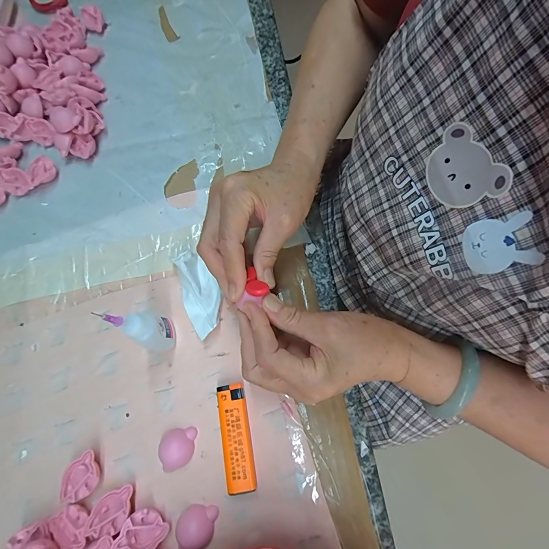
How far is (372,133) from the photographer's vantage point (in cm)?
23.6

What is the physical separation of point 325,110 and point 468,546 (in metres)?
1.43

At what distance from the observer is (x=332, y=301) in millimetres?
297

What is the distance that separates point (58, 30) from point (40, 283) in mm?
336

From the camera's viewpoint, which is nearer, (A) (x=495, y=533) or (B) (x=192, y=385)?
(B) (x=192, y=385)

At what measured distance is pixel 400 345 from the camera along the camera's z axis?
22.8cm

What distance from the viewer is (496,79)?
0.544 ft

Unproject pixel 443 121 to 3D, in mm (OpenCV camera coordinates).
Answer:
(107, -97, 194)

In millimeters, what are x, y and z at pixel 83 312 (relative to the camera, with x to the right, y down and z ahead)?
(-188, 37, 301)

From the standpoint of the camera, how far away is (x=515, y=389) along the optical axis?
22.5 cm

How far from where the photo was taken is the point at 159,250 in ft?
1.03

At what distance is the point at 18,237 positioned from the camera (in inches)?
12.96

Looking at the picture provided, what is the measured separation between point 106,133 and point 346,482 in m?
0.44

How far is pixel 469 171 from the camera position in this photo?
7.42 inches

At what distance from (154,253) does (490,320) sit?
28.9 cm

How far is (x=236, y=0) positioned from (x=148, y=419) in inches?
21.44

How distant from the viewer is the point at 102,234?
0.33m

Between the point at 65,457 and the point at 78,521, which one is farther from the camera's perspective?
the point at 65,457

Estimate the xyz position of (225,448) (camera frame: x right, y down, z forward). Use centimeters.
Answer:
(-3.9, 14.0, 24.7)

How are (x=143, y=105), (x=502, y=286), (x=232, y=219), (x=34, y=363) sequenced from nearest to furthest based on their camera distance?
(x=502, y=286) → (x=232, y=219) → (x=34, y=363) → (x=143, y=105)

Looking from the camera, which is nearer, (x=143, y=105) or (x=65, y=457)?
(x=65, y=457)

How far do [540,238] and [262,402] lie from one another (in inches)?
8.85

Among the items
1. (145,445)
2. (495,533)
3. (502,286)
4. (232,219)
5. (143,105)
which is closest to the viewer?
(502,286)
